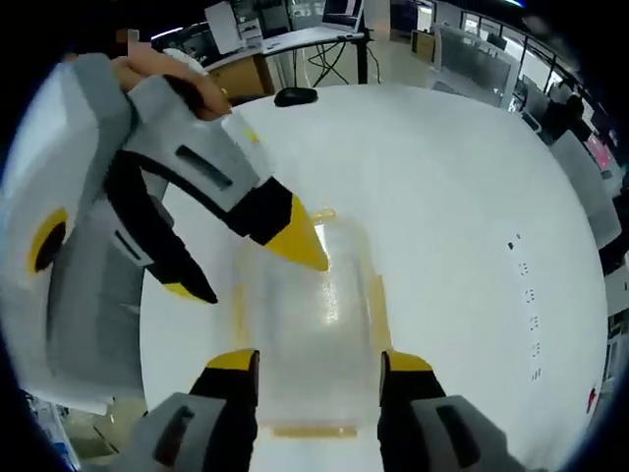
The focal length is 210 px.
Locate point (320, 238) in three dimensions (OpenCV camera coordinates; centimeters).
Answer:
(0.6, -1.5, 24.7)

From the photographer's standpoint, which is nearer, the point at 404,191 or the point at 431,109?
the point at 404,191

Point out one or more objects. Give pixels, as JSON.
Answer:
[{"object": "chair", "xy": [580, 167]}]

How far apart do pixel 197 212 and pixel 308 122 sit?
267 millimetres

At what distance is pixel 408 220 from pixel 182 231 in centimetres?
33.6

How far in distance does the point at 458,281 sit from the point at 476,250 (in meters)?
0.057

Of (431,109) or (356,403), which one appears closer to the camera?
(356,403)

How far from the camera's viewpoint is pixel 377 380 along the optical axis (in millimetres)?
177

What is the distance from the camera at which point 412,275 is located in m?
0.215

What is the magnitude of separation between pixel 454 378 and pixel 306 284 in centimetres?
20.8

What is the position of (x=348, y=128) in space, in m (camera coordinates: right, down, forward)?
(0.059, -0.225, 0.328)

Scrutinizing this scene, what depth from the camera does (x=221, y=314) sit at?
0.224 meters

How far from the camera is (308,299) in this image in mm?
220

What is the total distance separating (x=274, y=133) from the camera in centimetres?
34.8

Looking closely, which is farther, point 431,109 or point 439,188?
point 431,109

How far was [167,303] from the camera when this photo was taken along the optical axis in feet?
0.779

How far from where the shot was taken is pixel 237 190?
69mm

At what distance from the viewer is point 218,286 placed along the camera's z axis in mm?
239
